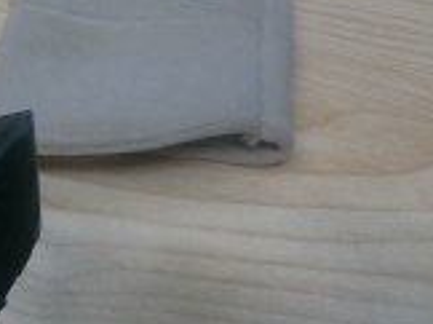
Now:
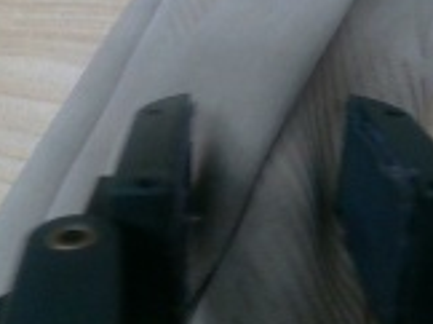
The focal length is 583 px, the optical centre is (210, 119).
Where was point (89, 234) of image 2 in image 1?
on the gripper
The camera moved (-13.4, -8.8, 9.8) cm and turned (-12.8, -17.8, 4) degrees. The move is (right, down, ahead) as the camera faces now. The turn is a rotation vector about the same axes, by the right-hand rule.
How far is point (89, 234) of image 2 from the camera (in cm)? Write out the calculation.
In image 1: it moves with the camera, so can't triangulate
Estimated depth ≈ 6.9 cm
